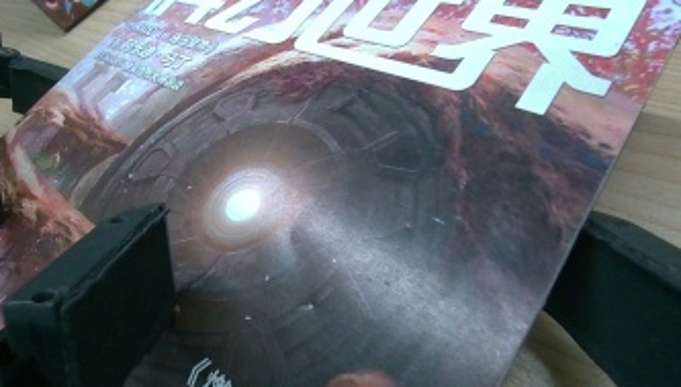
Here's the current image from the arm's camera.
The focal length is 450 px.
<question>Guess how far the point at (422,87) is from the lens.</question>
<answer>The z-distance from the camera to the point at (422,87) is 10.8cm.</answer>
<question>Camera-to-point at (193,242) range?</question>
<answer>The distance between the lens and the point at (193,242) is 9.8cm.</answer>
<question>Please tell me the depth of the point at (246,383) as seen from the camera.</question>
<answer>The point at (246,383) is at a depth of 8.1cm.</answer>
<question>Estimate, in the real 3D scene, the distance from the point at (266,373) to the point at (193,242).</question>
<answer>In the real scene, the point at (266,373) and the point at (193,242) are separated by 3.4cm, point to point.</answer>
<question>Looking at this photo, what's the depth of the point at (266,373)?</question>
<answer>The point at (266,373) appears at a camera distance of 8.1cm.</answer>
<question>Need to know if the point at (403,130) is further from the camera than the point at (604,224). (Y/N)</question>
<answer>Y.</answer>
